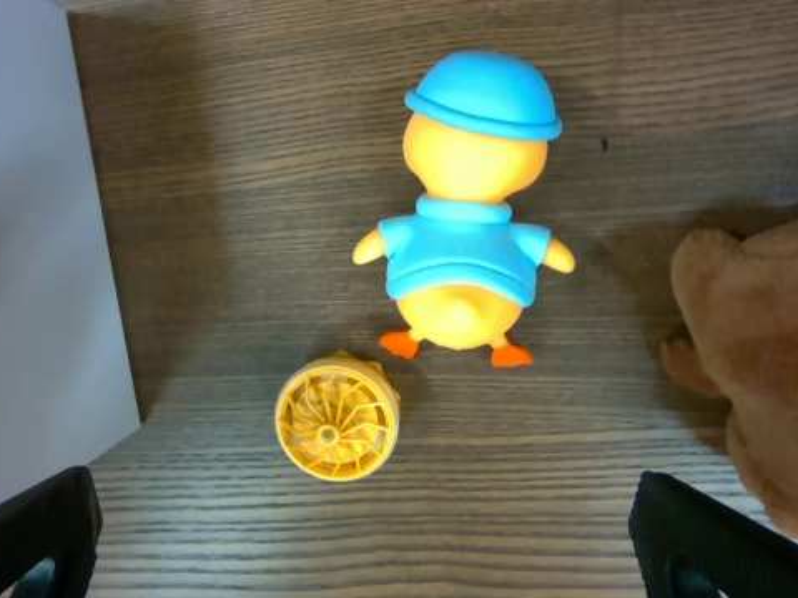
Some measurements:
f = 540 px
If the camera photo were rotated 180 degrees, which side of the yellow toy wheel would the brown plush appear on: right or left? Left.
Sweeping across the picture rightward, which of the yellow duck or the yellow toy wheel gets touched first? The yellow toy wheel.
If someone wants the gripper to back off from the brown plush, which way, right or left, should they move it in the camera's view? Left.
